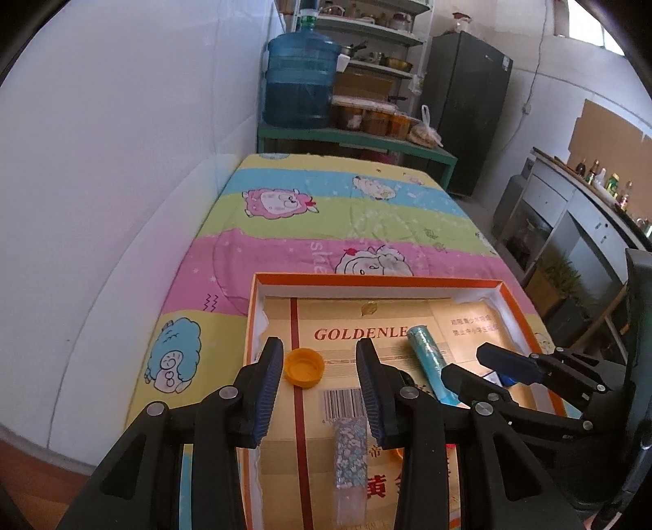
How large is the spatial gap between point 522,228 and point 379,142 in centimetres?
109.8

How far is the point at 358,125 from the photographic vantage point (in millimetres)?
855

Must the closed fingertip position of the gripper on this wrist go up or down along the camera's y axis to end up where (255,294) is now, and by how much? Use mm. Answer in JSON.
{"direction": "up", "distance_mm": 22}

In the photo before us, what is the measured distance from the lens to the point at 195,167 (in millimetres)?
294

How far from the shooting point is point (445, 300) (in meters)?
0.273

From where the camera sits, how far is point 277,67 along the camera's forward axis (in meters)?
0.648

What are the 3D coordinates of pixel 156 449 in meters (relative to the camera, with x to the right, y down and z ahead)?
(-0.046, 0.047, 0.046)

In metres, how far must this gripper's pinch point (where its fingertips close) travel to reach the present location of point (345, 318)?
0.111

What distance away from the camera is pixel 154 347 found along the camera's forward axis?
186 mm

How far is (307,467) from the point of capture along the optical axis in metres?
0.139

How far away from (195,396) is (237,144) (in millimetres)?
551

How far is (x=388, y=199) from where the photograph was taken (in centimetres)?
45.1

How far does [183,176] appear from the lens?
259mm

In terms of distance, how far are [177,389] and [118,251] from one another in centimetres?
11.9

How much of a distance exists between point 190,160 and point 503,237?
1683mm

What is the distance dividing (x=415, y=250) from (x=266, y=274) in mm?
220

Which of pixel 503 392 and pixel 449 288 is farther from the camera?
pixel 449 288

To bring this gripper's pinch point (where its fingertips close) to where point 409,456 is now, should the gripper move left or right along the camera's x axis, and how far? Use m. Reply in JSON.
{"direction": "right", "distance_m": 0.023}

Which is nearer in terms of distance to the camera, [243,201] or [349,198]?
[243,201]

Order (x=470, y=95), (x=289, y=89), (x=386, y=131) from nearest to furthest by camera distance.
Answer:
1. (x=289, y=89)
2. (x=386, y=131)
3. (x=470, y=95)

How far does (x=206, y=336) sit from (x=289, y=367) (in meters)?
0.082

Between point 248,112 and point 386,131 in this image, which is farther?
point 386,131

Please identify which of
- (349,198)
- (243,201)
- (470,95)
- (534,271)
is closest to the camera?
(243,201)

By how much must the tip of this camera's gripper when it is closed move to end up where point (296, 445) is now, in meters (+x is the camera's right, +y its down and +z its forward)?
(-0.018, 0.083, 0.018)

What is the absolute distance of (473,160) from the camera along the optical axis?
171.8 cm

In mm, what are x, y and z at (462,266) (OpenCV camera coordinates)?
(210, -19, 333)

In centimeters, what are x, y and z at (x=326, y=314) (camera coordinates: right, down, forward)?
(0.5, 3.4, 23.9)
